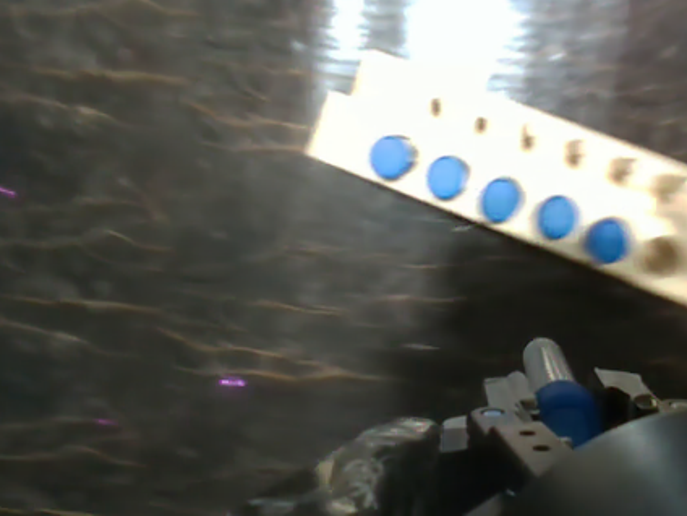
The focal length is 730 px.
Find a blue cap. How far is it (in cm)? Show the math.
Position in the image: (499, 200)
Edges: (485, 214), (514, 184)
Size in pixels = sqrt((514 - 485)**2 + (214 - 184)**2) = 42 px
Real size ~ 2.0 cm
Depth = focal length * real size / size in pixels = 730 * 2.0 / 42 = 34.8 cm
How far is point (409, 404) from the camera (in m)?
0.477
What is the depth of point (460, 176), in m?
0.345
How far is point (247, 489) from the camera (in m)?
0.487
